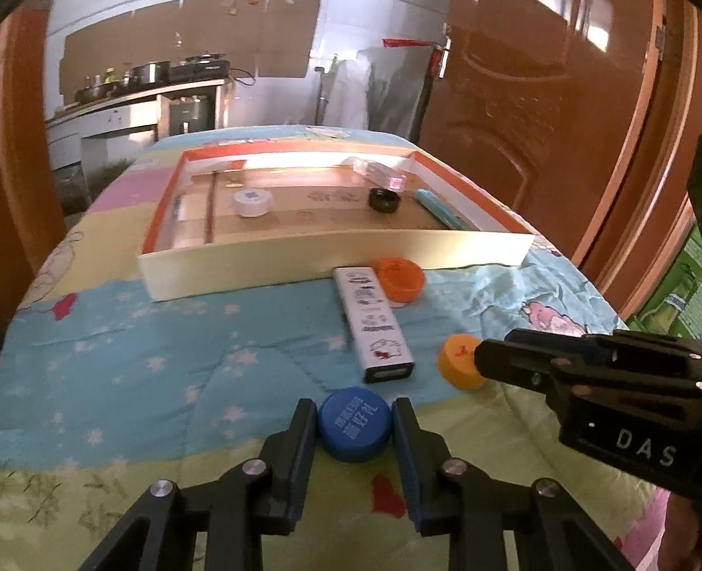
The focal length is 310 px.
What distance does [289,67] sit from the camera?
1677 mm

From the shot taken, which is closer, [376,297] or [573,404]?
[573,404]

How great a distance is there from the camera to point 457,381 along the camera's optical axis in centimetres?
14.4

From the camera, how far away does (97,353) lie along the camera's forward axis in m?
0.123

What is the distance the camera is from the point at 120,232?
0.212 m

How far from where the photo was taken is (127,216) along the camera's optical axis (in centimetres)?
23.4

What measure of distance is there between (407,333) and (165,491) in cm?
14.1

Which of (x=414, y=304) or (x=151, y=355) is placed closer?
(x=151, y=355)

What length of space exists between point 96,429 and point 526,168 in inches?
33.31

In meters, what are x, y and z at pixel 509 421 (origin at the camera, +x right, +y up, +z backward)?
(0.080, -0.066, -0.132)

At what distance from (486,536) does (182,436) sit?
0.381 ft

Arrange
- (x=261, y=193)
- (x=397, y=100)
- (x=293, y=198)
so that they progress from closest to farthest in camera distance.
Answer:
(x=261, y=193)
(x=293, y=198)
(x=397, y=100)

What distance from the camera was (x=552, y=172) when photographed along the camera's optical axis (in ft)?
1.839

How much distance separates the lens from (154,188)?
0.288m

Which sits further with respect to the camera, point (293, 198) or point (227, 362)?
point (293, 198)

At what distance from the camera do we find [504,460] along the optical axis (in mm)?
114

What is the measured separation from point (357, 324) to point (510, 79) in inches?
34.04

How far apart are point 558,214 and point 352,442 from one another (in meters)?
0.678

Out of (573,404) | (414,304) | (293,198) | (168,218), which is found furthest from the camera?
(293,198)

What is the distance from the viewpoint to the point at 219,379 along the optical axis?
0.425 feet

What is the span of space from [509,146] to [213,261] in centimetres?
80.2

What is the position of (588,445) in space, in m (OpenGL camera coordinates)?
(0.067, -0.042, -0.060)

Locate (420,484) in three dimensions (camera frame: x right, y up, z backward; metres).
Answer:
(0.018, -0.051, -0.068)
